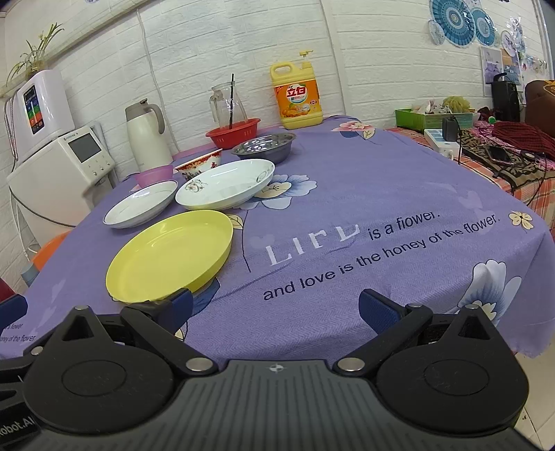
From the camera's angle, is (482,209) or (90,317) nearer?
(90,317)

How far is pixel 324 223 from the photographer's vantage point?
0.994 feet

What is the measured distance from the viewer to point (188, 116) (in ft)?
2.86

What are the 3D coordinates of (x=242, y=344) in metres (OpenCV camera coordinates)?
(-0.027, 0.094, 0.189)

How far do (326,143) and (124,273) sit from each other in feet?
1.66

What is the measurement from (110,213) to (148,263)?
0.25m

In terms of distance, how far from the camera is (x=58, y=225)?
75.0 cm

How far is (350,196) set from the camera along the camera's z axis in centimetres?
34.3

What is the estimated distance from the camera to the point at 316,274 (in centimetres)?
23.8

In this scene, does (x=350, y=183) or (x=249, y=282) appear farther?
(x=350, y=183)

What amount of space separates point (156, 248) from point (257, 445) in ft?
1.17

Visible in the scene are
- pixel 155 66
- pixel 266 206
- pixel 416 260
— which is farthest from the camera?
pixel 155 66

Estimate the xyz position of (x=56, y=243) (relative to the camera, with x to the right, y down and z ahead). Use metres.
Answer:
(-0.876, 0.068, 0.746)

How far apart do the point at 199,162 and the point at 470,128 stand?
99.9cm

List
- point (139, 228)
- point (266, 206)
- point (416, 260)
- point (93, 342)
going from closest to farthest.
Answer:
point (93, 342) → point (416, 260) → point (266, 206) → point (139, 228)

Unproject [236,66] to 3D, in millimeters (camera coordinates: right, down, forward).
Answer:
(-147, -577, 803)

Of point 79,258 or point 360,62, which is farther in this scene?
point 360,62

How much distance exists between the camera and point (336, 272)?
233mm

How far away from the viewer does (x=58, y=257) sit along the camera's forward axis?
1.371 ft

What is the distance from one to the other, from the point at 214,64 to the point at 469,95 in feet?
3.93

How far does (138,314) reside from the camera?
7.7cm

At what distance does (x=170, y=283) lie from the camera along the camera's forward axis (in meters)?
0.27

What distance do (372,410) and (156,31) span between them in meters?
1.10
